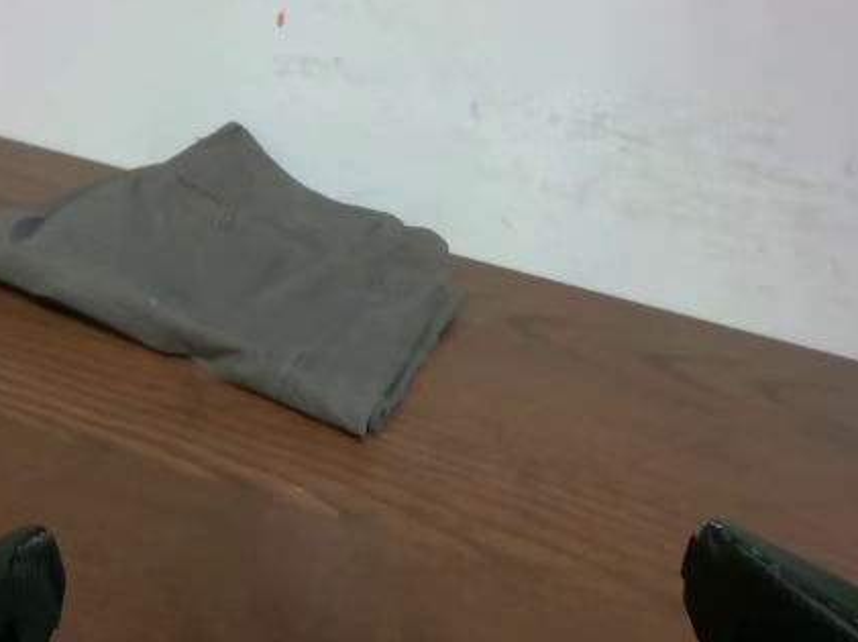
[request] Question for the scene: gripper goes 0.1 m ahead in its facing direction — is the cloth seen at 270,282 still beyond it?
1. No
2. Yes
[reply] 2
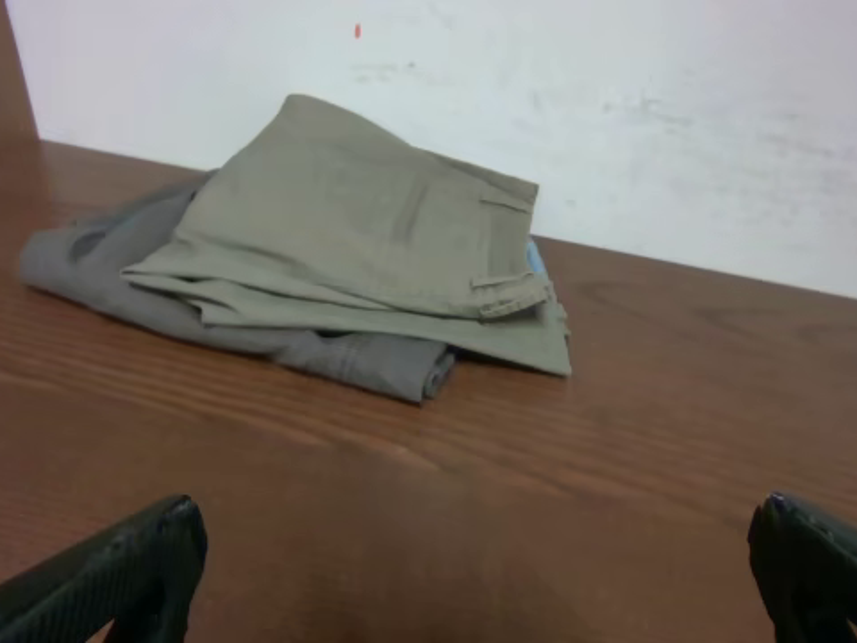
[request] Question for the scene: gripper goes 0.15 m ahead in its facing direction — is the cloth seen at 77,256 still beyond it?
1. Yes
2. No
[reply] 1
